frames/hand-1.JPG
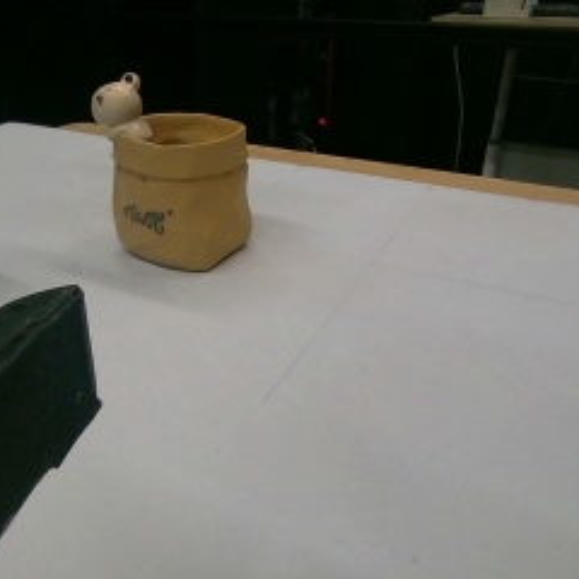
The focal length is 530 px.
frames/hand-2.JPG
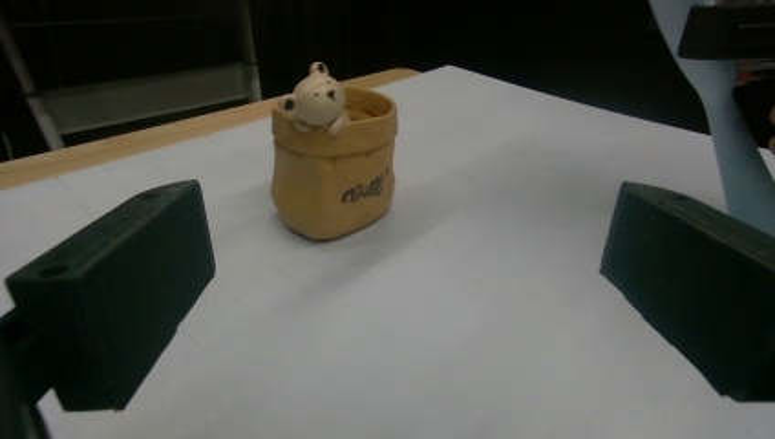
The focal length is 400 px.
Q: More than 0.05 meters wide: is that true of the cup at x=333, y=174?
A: yes
